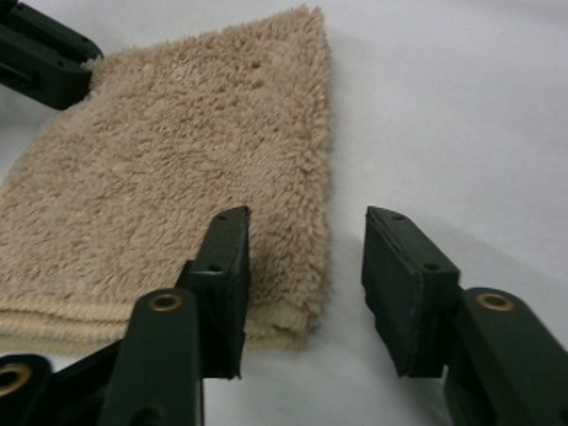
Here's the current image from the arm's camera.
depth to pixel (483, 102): 13.4 centimeters.
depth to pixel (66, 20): 23.6 centimeters.
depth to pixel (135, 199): 13.1 centimeters.
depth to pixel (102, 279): 11.8 centimeters.
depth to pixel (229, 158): 13.0 centimeters.
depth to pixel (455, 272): 6.9 centimeters.
